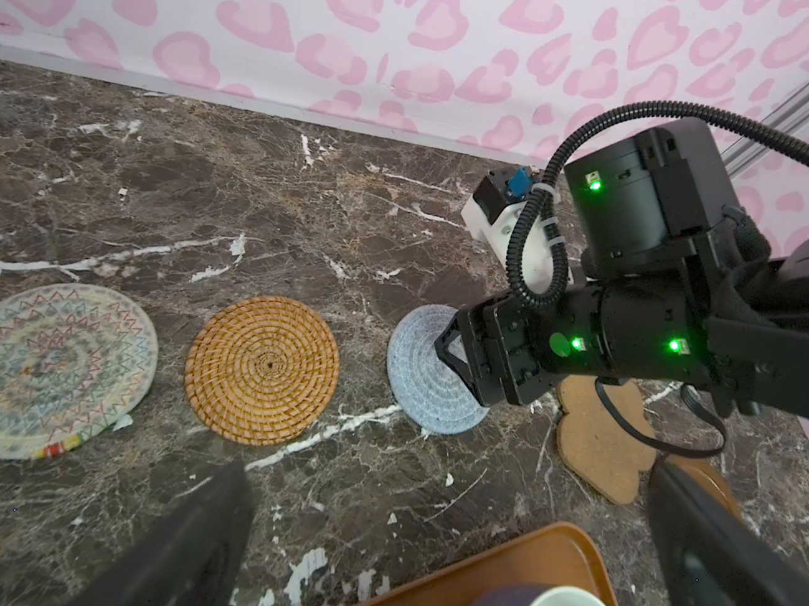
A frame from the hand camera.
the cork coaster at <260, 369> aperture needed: 105 mm
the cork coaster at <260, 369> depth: 315 mm
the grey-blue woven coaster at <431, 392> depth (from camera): 357 mm
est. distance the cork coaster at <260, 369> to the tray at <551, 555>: 266 mm
